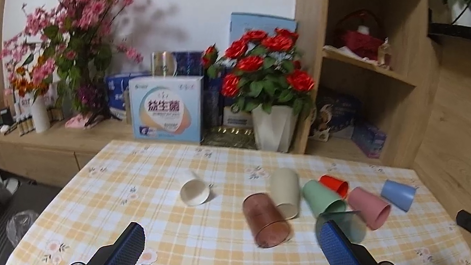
Question: What's the overall length of the brown cup? (in cm) Roughly is fine.
Answer: Looks like 11 cm.

